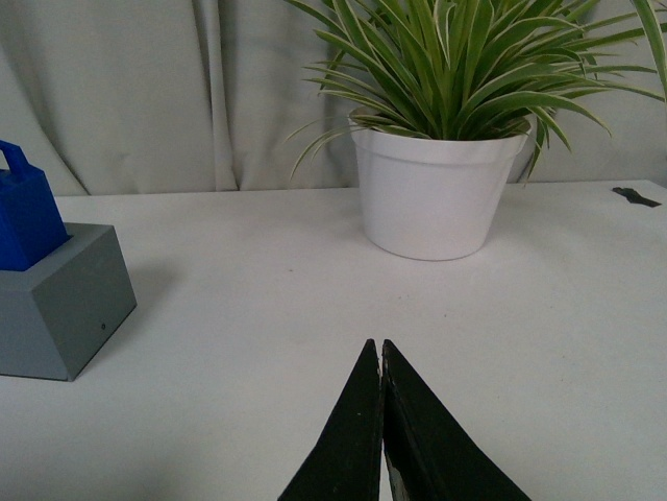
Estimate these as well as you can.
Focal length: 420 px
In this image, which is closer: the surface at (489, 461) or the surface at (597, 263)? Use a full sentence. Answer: Weighing the surface at (489, 461) against the surface at (597, 263) for camera distance, the nearer is the surface at (489, 461).
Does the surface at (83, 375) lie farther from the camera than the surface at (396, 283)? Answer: No
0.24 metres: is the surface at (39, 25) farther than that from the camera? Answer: Yes
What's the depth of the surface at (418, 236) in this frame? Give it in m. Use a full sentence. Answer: The camera depth at the surface at (418, 236) is 0.418 metres.
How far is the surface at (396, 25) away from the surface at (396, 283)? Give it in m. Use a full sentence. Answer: Taking depth into account, the surface at (396, 25) and the surface at (396, 283) are 0.221 metres apart.
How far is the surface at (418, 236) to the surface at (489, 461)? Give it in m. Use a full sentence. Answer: distance from the surface at (418, 236) to the surface at (489, 461) is roughly 0.364 metres
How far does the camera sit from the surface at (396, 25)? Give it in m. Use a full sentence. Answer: Looking through the camera, the surface at (396, 25) is about 0.321 metres away.
